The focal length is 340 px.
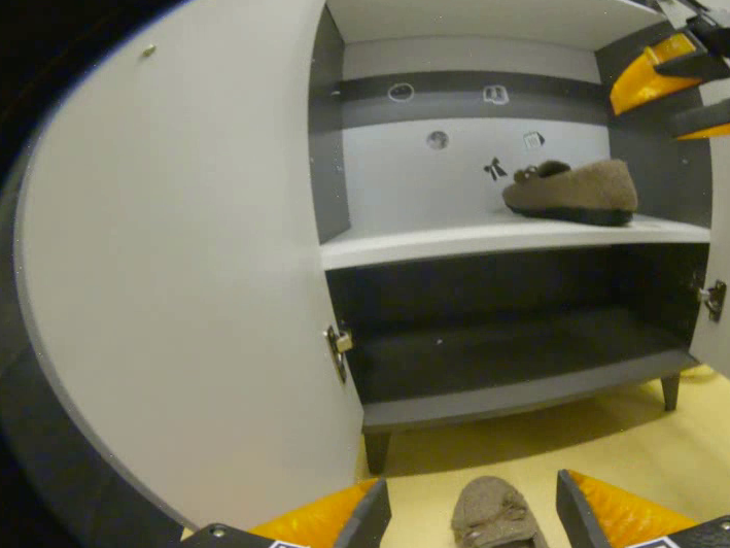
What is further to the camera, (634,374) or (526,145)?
(526,145)

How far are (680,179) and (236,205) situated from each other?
489mm

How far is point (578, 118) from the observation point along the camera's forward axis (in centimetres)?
40.5

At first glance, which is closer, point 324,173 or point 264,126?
point 264,126

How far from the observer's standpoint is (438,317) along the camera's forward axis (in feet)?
1.720

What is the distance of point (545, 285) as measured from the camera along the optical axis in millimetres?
492

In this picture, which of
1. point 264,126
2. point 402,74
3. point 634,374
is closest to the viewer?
point 264,126

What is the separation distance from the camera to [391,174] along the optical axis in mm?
467

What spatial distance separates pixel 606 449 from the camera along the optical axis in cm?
27.4

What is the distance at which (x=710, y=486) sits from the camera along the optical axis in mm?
131

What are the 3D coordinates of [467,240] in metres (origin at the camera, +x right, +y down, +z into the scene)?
(0.084, -0.033, 0.262)

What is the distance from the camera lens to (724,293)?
0.205 meters

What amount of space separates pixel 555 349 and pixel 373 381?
0.805 ft

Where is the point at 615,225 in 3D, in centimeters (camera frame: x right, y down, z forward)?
(23.5, -6.4, 24.9)

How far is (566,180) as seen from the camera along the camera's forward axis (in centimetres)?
27.8

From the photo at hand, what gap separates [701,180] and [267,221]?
0.467 metres

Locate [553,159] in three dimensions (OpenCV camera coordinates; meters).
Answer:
(0.278, -0.220, 0.431)

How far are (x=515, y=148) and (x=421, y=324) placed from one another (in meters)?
0.354

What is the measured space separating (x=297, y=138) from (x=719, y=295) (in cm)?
48.4

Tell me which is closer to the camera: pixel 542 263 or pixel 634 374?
pixel 634 374

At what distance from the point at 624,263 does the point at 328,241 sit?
1.543 ft

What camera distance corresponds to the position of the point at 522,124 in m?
0.423

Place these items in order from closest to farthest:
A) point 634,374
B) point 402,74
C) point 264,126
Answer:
1. point 264,126
2. point 634,374
3. point 402,74
